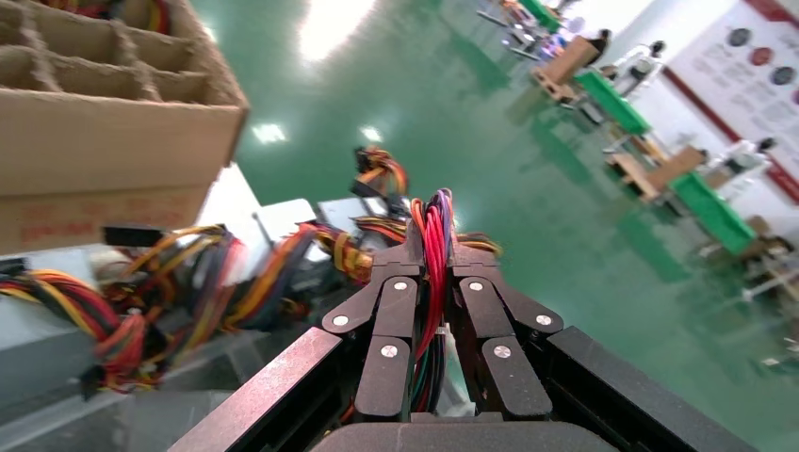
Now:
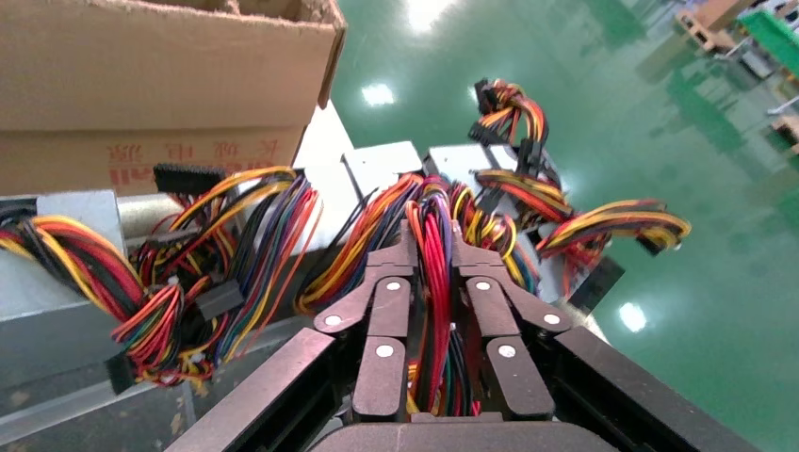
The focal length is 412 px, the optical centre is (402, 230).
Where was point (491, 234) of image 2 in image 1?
[364, 263]
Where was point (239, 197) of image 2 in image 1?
[183, 247]
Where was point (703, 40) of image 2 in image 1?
[552, 92]
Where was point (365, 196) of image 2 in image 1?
[273, 242]
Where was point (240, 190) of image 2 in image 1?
[181, 243]
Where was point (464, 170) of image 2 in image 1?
[346, 218]
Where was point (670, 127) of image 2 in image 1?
[533, 163]
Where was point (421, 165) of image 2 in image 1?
[315, 216]
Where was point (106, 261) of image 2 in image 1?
[93, 299]
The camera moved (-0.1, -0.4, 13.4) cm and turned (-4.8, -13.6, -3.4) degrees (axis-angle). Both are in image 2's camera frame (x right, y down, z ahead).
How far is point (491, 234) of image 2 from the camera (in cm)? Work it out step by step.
Same point in image 1: (364, 263)
Lens distortion: small
Without the rotation = (364, 263) rotated by (4.8, 13.6, 3.4) degrees = (461, 229)
Parallax in x = 461 − 491 = -30 px
Pixels from centre = 461 − 402 = 59 px
Depth = (focal length × move right − pixels from centre × move ahead) / parallax = (412 × (-0.1) − 59 × 13.4) / (-30) = (-41.2 − 790.6) / (-30) = -831.8 / (-30) = 27.7 cm
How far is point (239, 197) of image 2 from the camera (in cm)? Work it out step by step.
Same point in image 1: (183, 247)
Lens distortion: small
Without the rotation = (183, 247) rotated by (4.8, 13.6, 3.4) degrees = (297, 203)
Parallax in x = 297 − 239 = 58 px
Pixels from centre = 297 − 402 = -105 px
Depth = (focal length × move right − pixels from centre × move ahead) / parallax = (412 × (-0.1) − (-105) × 13.4) / 58 = (-41.2 − (-1407)) / 58 = 1365.8 / 58 = 23.5 cm
